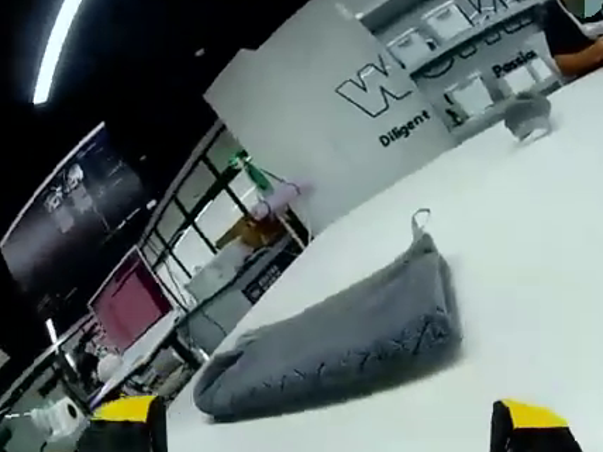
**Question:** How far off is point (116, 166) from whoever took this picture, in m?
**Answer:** 0.750

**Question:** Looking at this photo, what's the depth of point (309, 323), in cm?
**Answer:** 34.0

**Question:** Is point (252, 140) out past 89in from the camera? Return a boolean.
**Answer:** True

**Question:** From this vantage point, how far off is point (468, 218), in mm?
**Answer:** 378

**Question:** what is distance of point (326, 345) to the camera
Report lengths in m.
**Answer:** 0.248

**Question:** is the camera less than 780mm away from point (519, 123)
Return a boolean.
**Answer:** True

